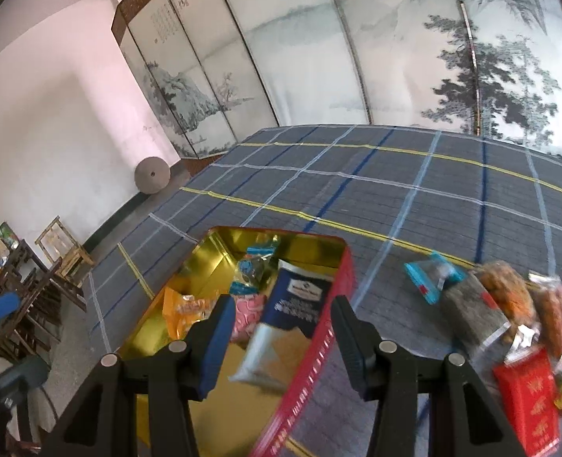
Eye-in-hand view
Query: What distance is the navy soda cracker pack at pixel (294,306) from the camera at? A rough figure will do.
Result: Close to 20 centimeters.
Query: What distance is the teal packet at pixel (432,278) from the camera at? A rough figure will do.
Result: Close to 17 centimeters.
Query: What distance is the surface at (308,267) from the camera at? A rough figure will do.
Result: Close to 25 centimeters.
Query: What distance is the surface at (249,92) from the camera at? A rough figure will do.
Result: Close to 118 centimeters.
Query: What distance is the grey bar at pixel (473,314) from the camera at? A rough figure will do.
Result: Close to 13 centimeters.
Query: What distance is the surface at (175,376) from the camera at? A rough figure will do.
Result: Close to 6 centimeters.
